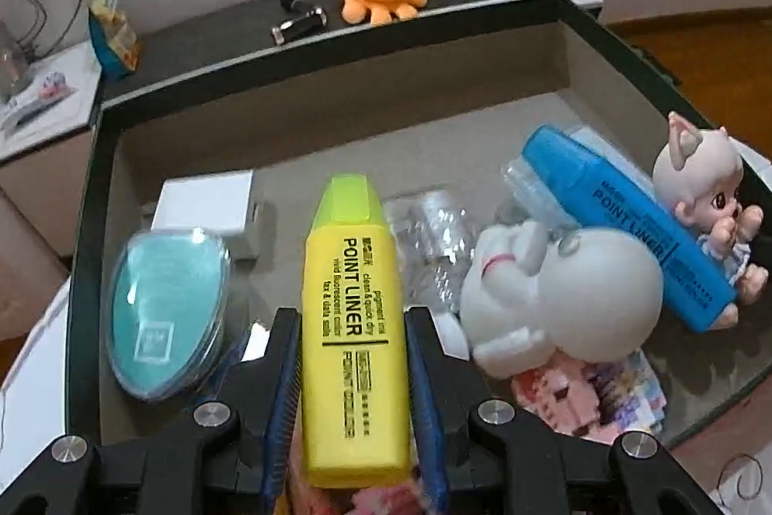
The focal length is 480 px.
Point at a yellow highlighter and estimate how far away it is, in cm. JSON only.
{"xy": [356, 408], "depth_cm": 9.7}
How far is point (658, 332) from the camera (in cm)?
16.8
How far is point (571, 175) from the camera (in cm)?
16.6
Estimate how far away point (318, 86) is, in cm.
25.3
